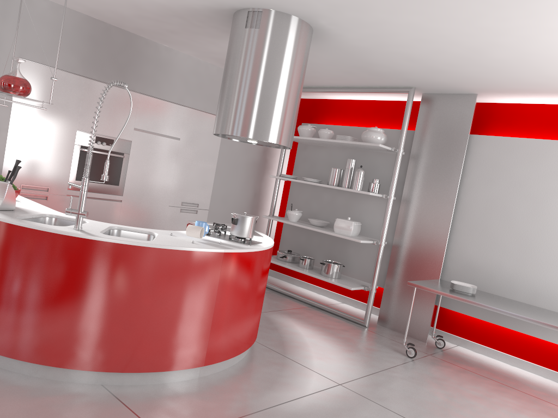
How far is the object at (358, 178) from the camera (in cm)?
525.7
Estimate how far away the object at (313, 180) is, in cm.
572.2
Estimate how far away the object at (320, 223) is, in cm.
586.9
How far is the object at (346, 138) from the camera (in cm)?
557.4
